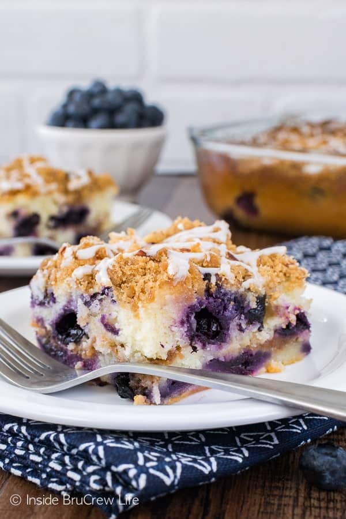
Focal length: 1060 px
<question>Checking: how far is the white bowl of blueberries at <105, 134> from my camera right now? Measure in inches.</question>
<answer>27.6 inches</answer>
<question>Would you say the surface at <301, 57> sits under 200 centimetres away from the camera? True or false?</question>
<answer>true</answer>
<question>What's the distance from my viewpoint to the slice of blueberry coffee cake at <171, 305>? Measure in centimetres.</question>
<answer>39.2 centimetres</answer>
